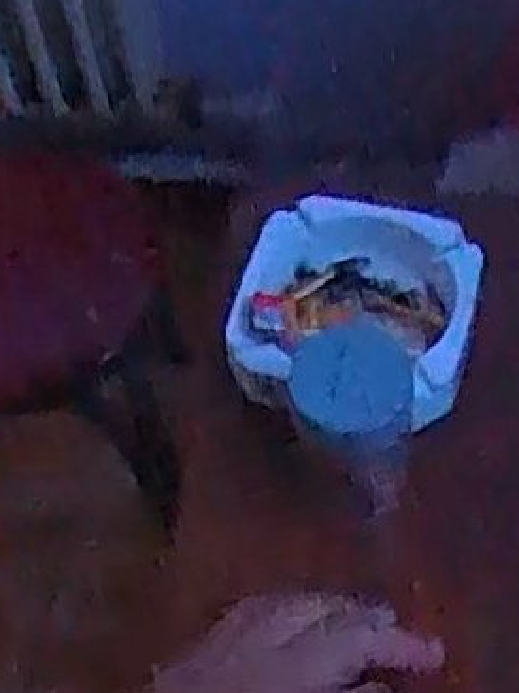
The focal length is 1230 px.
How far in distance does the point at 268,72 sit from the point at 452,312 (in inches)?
5.97

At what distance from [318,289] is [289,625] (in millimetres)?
186

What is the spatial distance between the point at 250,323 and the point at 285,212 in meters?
0.067

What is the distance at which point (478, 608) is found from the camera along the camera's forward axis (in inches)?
22.71

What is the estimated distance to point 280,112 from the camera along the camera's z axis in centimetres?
48.9

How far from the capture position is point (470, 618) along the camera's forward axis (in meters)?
0.575

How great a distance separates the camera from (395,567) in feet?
1.907

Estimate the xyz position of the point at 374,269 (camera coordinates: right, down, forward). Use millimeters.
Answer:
(55, -37, 582)

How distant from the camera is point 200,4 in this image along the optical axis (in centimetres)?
39.7

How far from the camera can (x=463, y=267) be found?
566 millimetres

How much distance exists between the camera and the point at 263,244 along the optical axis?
597 mm

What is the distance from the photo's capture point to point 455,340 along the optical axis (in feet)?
1.811

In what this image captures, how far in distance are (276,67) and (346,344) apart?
11.2cm

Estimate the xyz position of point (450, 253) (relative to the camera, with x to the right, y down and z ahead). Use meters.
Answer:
(0.089, -0.043, 0.574)

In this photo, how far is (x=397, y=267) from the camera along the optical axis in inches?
22.78

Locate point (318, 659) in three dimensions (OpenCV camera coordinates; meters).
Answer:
(0.021, 0.112, 0.440)
